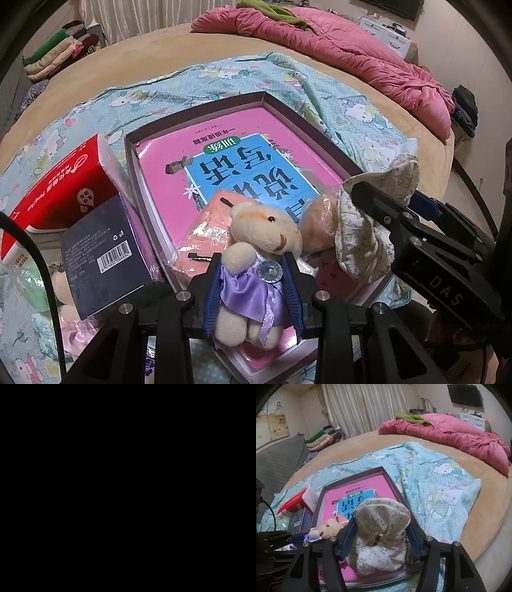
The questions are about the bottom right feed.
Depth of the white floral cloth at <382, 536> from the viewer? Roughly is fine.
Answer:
roughly 0.10 m
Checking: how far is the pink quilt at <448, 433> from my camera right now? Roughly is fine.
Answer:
roughly 0.41 m
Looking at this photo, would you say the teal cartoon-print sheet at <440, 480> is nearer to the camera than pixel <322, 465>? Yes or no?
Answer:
yes
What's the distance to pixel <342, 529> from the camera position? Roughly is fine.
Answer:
roughly 0.09 m
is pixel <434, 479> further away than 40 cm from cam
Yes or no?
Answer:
no
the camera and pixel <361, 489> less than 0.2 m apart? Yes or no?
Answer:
no
